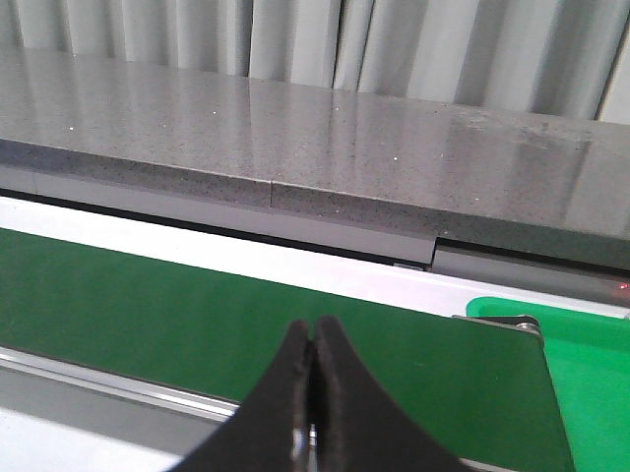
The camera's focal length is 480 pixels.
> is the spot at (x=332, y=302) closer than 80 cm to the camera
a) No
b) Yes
b) Yes
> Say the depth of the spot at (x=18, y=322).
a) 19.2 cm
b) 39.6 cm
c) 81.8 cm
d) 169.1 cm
b) 39.6 cm
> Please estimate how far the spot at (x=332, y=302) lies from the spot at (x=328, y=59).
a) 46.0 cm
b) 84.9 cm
b) 84.9 cm
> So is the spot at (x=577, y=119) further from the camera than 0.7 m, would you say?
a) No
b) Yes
b) Yes
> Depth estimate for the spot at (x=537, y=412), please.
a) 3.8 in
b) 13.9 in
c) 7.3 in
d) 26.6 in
b) 13.9 in
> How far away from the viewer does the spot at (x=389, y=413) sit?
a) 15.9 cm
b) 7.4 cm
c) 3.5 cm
b) 7.4 cm
